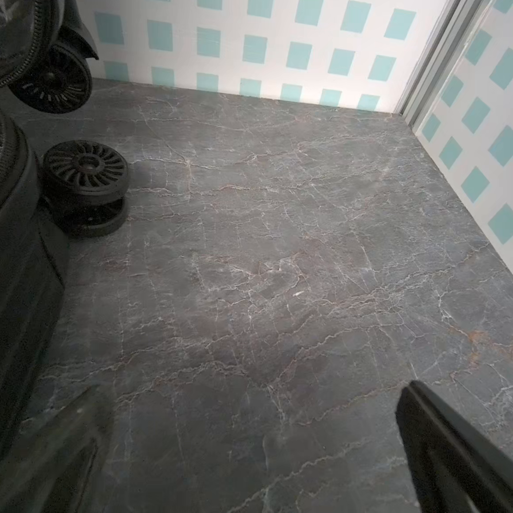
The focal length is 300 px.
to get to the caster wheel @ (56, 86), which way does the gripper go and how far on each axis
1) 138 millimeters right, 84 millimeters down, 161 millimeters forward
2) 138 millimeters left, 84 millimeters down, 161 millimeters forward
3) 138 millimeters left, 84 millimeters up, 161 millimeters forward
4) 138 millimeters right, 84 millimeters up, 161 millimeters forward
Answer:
3
